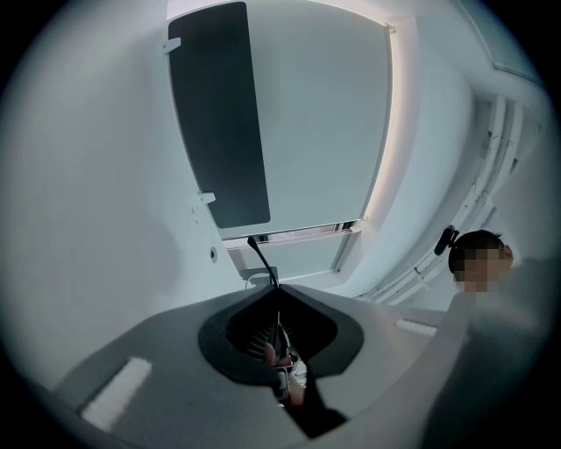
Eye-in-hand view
shallower of the spot at pixel [388, 204] and the spot at pixel [319, 260]: The spot at pixel [388, 204]
est. distance the spot at pixel [398, 245] to the spot at pixel [372, 123]: 43.5 inches
Euclidean the spot at pixel [316, 143]–the spot at pixel [319, 260]: 39.9 inches
measured distance the spot at pixel [388, 204] to the spot at pixel [359, 206]: 7.4 inches
depth reading for the spot at pixel [345, 211]: 32.4 inches
the spot at pixel [316, 143] range from camera: 21.0 inches
the spot at pixel [372, 123] camera distance: 18.8 inches
